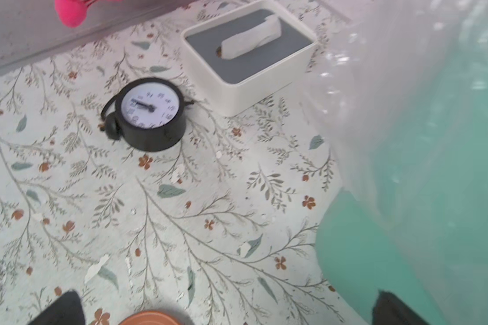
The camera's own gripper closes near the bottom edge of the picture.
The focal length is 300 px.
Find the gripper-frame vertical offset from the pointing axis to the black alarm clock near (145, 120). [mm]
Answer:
In the tool frame, the vertical correction needed to align with the black alarm clock near (145, 120) is 51 millimeters down.
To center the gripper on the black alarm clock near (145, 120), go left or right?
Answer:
Relative to my fingers, the black alarm clock near (145, 120) is on my left.
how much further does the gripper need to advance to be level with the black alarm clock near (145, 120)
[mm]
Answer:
Moving straight along its axis, the tool tip reaches the level of the black alarm clock near (145, 120) after 269 millimeters.
